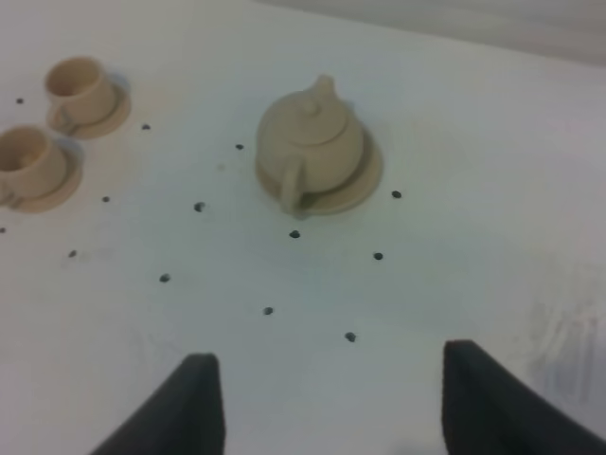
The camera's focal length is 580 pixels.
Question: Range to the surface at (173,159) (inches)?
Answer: 20.5

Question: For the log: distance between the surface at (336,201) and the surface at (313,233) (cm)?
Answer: 3.4

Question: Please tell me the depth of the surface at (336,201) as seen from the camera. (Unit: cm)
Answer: 47.9

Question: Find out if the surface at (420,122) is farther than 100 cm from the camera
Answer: No.

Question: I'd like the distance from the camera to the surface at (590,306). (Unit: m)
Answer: 0.426

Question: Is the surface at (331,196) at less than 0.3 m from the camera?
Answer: No.

